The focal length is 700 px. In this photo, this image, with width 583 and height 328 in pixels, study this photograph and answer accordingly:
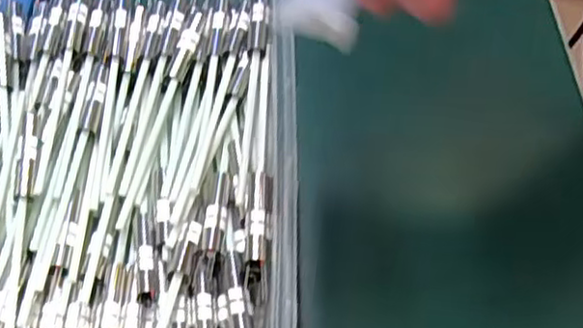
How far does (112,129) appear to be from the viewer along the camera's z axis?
225mm

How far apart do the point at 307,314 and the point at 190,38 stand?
10.1cm

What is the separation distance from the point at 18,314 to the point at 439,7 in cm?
13.5

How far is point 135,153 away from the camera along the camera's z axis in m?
0.218

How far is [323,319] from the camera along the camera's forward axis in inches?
9.26

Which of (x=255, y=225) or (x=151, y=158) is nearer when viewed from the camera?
(x=255, y=225)

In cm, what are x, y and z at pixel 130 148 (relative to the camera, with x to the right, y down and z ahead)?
(-5.2, -0.5, 21.9)

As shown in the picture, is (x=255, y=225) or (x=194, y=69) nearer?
(x=255, y=225)

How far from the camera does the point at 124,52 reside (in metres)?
0.236

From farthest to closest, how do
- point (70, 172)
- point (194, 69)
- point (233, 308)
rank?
point (194, 69) → point (70, 172) → point (233, 308)

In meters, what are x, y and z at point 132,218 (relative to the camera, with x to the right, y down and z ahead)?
(-0.047, 0.016, 0.204)

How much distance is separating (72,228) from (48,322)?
2.8cm

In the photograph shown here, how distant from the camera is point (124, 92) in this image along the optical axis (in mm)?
232

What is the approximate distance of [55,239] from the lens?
0.196 m

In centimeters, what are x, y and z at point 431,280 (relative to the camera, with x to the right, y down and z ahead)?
(5.0, 4.2, 26.0)

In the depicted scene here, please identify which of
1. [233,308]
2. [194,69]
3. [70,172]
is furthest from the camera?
[194,69]

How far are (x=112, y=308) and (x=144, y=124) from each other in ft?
0.219

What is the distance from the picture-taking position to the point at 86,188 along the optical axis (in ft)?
0.688

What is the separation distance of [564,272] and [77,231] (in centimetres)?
17.3

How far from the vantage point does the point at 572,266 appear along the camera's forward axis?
0.265m

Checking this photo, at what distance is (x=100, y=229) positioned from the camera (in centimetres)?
20.1

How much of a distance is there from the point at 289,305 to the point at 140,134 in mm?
86
